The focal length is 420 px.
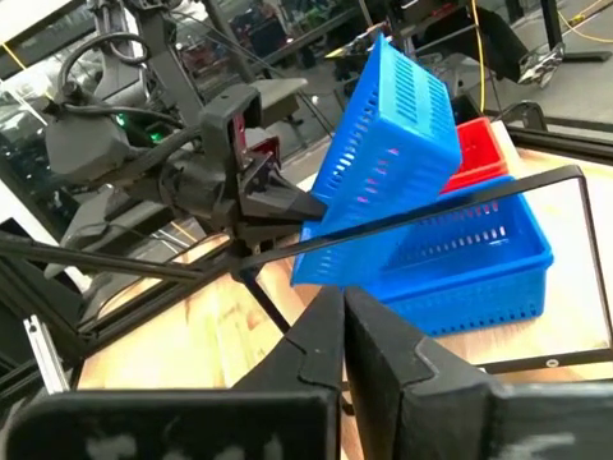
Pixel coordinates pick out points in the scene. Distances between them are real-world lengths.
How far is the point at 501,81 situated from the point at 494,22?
0.53 m

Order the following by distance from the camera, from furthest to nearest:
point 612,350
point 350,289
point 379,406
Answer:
point 612,350 → point 350,289 → point 379,406

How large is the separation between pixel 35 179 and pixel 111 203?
9.316 feet

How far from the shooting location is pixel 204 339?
558mm

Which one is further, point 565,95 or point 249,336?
point 565,95

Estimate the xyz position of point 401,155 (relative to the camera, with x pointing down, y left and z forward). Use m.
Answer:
(-0.041, -0.052, 0.229)

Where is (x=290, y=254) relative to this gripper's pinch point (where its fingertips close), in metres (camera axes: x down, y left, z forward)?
(-0.003, 0.021, 0.157)

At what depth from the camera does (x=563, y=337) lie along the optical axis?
27.5 centimetres

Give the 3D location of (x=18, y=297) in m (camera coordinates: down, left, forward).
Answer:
(0.100, 0.429, 0.611)

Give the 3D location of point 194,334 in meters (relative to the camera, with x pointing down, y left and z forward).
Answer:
(0.146, 0.157, 0.580)

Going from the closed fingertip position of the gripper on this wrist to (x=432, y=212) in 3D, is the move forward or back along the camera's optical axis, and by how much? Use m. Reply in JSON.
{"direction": "forward", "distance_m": 0.117}

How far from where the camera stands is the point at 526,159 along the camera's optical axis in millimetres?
554

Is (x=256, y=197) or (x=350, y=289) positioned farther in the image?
(x=256, y=197)

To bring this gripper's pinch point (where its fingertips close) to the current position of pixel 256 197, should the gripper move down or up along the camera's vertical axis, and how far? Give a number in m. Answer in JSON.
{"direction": "up", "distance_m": 0.043}

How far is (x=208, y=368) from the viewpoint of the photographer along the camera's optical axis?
49.9cm

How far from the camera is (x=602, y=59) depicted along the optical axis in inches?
108.75

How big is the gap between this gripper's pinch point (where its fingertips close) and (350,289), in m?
0.008

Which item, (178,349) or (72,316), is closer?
(178,349)

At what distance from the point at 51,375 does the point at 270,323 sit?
33.5 centimetres

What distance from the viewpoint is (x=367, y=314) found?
0.09 m

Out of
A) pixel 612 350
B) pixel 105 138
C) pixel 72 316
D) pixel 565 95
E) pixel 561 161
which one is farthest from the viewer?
pixel 565 95

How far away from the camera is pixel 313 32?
3.57m

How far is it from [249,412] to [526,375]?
326 millimetres

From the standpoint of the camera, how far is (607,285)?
0.34 metres

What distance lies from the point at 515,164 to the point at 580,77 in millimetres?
2853

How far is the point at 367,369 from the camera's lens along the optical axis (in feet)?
0.26

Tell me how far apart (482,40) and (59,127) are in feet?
10.36
